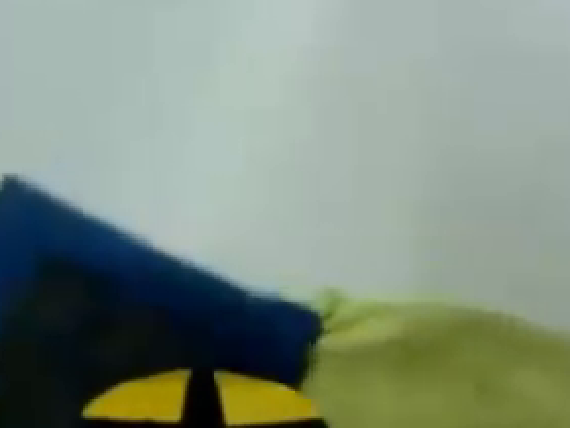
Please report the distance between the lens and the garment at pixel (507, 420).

14.0 cm.

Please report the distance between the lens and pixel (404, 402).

14.4 cm.

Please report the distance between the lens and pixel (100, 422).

7.8 cm.

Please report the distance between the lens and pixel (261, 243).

17.2 cm.

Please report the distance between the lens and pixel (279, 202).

18.0 cm.

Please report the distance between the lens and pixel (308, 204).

18.0 cm.

